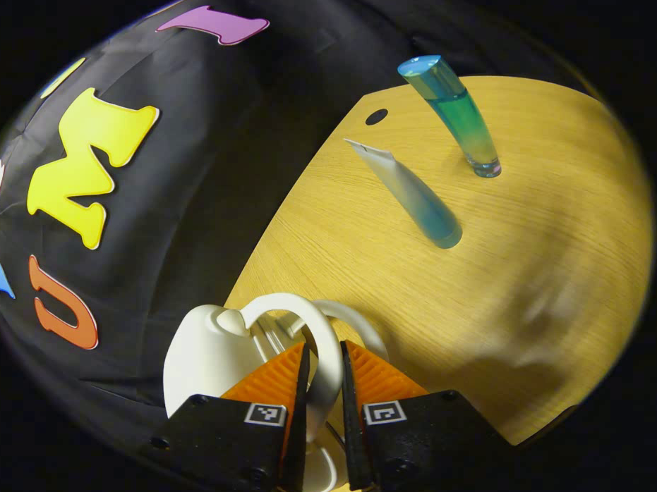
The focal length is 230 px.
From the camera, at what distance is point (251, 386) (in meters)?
0.08

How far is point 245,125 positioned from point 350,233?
318 mm

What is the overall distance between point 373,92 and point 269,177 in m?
0.36

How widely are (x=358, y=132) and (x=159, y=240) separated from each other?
1.514 feet

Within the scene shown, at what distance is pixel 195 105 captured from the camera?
0.29 metres

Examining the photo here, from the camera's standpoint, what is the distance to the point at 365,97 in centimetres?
43.8

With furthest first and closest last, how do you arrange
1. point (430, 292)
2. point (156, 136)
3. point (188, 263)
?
1. point (188, 263)
2. point (156, 136)
3. point (430, 292)

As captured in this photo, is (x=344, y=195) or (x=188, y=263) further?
(x=188, y=263)

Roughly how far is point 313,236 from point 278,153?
223 mm

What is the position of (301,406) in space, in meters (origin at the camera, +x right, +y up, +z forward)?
(-0.011, -0.075, 0.069)

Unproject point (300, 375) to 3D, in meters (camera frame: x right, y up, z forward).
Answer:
(-0.014, -0.073, 0.094)

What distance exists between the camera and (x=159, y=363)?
41.4 cm

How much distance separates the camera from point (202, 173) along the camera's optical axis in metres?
0.35

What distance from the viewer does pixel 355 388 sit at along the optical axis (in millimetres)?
80

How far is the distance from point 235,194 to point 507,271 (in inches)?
17.40

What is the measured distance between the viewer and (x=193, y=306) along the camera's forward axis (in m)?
0.43

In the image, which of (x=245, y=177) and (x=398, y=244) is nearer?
(x=398, y=244)

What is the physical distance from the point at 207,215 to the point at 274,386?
39.7 centimetres

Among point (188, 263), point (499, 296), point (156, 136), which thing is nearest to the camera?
point (499, 296)

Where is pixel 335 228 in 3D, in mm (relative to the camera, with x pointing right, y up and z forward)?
(10, 28, 316)

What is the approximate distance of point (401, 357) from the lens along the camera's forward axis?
0.17 m

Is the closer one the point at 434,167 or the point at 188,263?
the point at 434,167

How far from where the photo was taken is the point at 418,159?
0.832 feet
